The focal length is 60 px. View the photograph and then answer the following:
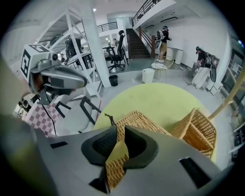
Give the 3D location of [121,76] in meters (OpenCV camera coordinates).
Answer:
(-0.021, -0.624, 1.697)

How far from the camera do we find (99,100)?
4.543 ft

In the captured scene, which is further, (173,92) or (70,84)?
(173,92)

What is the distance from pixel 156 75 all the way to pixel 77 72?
2.021 meters

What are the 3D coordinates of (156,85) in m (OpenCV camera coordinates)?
(0.222, -0.073, 0.336)

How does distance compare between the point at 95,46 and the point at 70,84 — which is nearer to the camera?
the point at 70,84

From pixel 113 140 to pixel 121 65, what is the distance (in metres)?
2.123

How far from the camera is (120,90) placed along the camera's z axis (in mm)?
1550

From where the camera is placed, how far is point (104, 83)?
1.636m

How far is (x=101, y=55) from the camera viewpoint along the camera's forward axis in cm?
115.1

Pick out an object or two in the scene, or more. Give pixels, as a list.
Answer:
- lid (139, 120)
- box (197, 128)

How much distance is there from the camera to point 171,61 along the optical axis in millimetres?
2171

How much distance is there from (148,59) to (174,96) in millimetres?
3019

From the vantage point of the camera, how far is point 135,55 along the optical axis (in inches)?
113.33

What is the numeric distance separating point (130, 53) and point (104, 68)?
2527 mm

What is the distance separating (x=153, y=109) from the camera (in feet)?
0.762

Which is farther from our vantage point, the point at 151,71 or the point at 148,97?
the point at 151,71

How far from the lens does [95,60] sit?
1.190 metres
